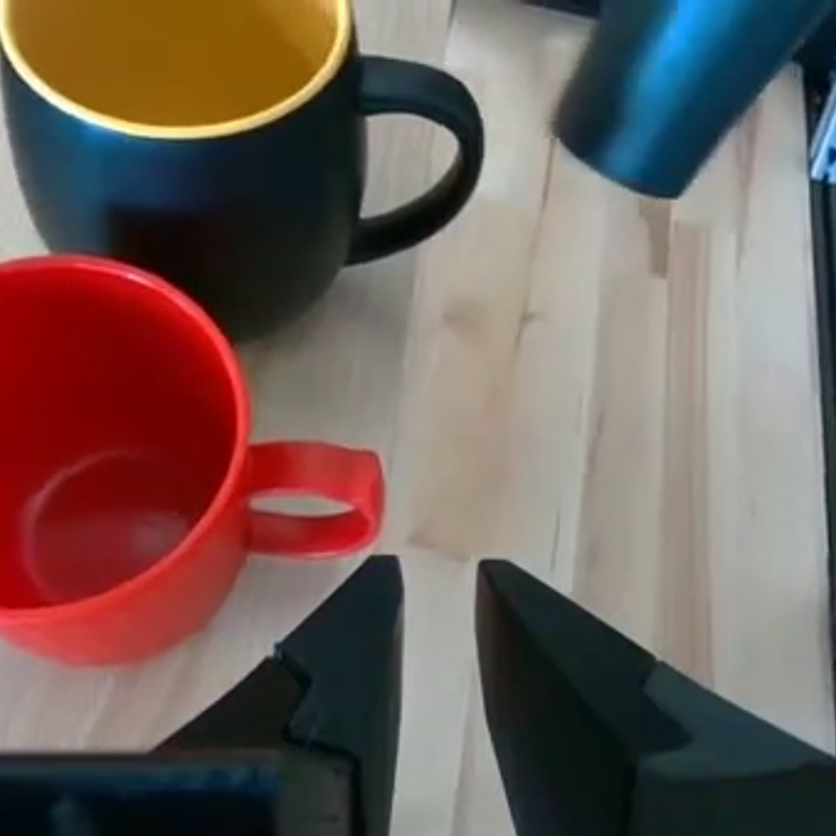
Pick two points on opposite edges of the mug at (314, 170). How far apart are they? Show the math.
Physical size ≈ 13.5 cm
Edges: (16, 170), (479, 170)
Size in pixels = 479 − 16 = 463 px
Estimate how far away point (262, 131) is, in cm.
18.7
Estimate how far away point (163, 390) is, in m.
0.231
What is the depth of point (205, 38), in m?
0.238
